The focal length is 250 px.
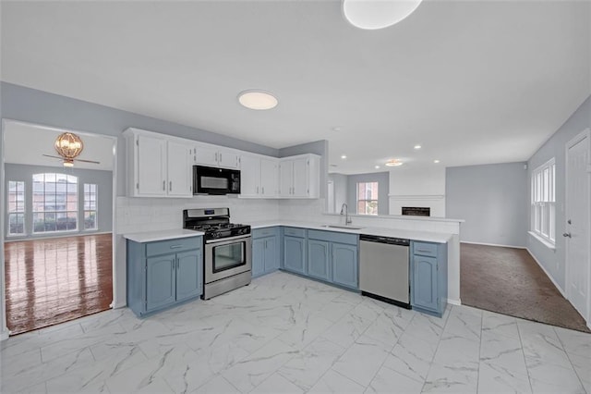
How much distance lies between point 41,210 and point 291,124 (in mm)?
9108

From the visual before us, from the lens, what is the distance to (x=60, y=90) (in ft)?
8.43

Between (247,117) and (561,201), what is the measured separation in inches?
179

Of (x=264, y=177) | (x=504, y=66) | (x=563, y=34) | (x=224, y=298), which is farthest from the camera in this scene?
(x=264, y=177)

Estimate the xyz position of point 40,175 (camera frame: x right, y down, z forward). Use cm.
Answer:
(-800, -68, 789)

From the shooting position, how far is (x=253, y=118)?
3.48 meters

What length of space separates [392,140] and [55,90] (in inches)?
187

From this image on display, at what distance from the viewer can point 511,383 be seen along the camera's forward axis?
1.86m

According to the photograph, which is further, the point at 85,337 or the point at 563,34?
the point at 85,337

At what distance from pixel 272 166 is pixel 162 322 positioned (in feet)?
9.95

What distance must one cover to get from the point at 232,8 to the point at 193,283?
9.72 ft

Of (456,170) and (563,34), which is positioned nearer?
(563,34)

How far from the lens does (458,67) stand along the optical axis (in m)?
2.10

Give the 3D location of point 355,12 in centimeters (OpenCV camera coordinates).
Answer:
(34, -103, 141)

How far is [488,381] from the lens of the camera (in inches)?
73.9

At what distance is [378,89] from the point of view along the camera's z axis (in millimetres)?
2531

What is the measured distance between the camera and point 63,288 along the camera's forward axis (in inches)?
143

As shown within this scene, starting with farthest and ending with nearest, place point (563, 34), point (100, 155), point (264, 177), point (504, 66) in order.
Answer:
point (100, 155)
point (264, 177)
point (504, 66)
point (563, 34)

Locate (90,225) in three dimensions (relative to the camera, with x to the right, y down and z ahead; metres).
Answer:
(-7.16, 0.98, 8.78)

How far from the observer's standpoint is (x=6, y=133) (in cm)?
550

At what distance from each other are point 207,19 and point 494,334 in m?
3.67

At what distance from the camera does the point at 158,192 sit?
324cm

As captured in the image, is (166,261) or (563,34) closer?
(563,34)
